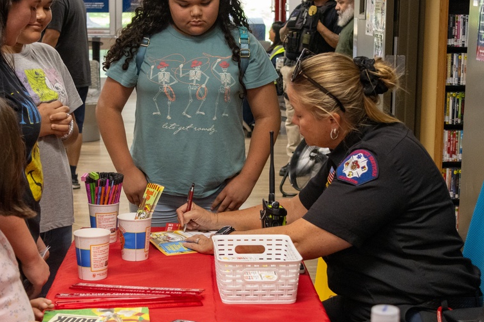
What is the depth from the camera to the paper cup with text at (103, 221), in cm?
190.8
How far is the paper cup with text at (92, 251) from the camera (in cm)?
169.1
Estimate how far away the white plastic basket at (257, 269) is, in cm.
153.8
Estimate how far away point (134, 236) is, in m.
1.84
